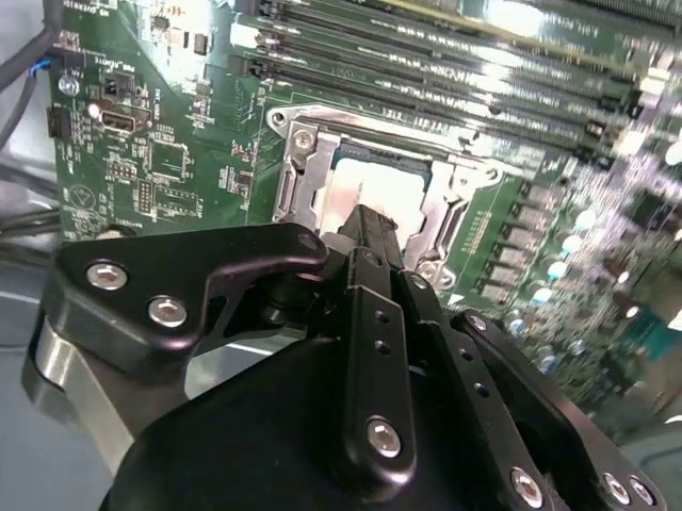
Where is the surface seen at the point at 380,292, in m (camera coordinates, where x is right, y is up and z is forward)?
(0.011, -0.010, 0.108)

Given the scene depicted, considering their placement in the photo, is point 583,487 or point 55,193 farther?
point 55,193

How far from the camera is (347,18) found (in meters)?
0.157

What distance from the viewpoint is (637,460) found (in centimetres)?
18.6

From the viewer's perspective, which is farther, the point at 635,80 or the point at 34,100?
the point at 34,100

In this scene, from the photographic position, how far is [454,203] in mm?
188

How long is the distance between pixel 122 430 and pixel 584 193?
0.643 ft

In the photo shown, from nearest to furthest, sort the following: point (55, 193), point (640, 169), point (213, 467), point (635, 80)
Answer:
point (213, 467), point (635, 80), point (640, 169), point (55, 193)

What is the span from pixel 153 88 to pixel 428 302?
0.470 ft

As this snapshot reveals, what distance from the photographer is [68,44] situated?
0.550 feet

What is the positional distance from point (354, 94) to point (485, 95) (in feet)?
0.172

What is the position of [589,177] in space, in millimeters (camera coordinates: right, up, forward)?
(110, 33, 183)

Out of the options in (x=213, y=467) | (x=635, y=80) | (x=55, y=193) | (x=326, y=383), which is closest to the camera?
(x=213, y=467)

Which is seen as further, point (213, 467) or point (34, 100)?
point (34, 100)

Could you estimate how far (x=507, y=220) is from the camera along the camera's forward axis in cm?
19.4

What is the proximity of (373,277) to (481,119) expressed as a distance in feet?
0.320

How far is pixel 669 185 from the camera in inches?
7.20

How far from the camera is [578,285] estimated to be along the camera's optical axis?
0.209 m

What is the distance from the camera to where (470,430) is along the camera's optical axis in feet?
0.241

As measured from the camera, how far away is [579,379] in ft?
0.783

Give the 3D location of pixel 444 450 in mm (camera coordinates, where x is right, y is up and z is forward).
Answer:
(19, -35, 74)

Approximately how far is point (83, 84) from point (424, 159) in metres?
0.147

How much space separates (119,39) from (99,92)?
2.4cm
